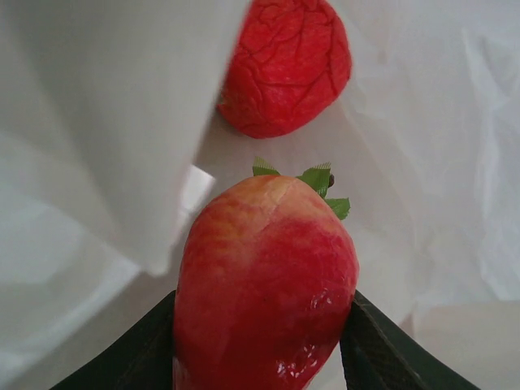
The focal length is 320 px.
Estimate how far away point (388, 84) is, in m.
0.260
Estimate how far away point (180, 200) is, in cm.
14.1
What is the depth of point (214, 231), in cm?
8.1
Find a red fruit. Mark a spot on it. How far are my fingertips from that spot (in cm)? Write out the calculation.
Where the fingertips would meet: at (263, 306), depth ~ 9.6 cm
Red fruit: at (264, 284), depth ~ 7.3 cm
Ahead = object depth - fingertip depth = 7.3 - 9.6 = -2.3 cm
Right of the fingertips ~ 0.0 cm
Down from the fingertips ~ -1.3 cm
Straight-line distance = sqrt(ahead**2 + right**2 + down**2) = sqrt((-2.3)**2 + 0.0**2 + (-1.3)**2) = 2.6 cm
